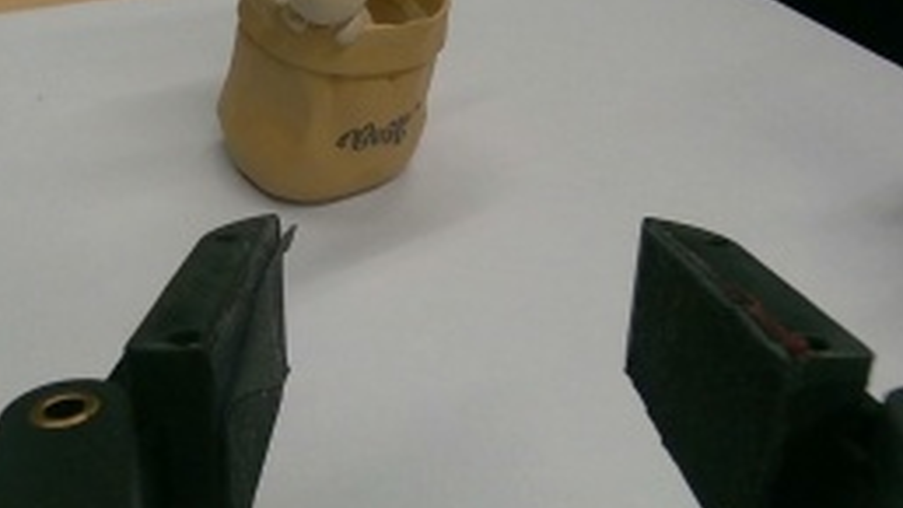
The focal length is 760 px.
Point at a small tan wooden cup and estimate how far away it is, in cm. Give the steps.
Position in the image: (320, 96)
Edge pixels: (232, 54), (424, 94)
Size in pixels = √((424 - 232)² + (94 - 54)²) = 196 px
Actual size ≈ 7.4 cm
Distance from the camera = focal length · actual size / size in pixels = 760 · 7.4 / 196 = 28.7 cm
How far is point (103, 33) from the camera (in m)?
0.372
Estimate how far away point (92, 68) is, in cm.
34.8
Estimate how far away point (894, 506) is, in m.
0.063
